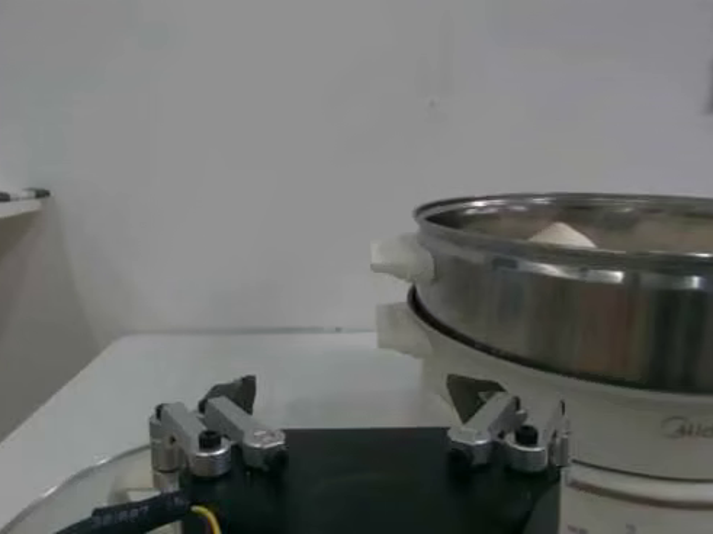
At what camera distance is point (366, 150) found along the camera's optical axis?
2.167ft

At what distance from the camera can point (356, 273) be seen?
27.67 inches

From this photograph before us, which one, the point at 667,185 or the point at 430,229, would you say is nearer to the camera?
the point at 430,229

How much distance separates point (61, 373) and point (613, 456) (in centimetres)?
76.0

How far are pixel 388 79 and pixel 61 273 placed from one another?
1.807ft

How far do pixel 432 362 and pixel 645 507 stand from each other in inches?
5.91

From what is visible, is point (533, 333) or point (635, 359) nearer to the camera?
point (635, 359)

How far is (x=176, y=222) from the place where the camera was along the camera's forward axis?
0.68 meters

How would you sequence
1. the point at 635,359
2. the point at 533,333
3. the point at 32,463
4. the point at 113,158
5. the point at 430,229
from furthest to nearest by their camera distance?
1. the point at 113,158
2. the point at 32,463
3. the point at 430,229
4. the point at 533,333
5. the point at 635,359

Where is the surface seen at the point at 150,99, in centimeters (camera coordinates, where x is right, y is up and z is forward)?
(-28.2, 22.9, 63.4)

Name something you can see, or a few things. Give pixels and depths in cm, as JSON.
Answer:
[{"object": "steamer", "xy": [601, 314], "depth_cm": 25.7}]

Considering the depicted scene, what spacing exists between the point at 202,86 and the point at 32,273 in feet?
1.25

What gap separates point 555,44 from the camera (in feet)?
2.08

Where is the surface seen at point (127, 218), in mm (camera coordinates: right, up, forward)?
(-333, 70, 671)

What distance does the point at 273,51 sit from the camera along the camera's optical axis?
24.62 inches

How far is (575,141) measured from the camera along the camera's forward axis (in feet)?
2.18

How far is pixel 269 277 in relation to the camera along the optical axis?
0.70 metres

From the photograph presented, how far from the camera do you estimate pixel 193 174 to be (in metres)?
0.66
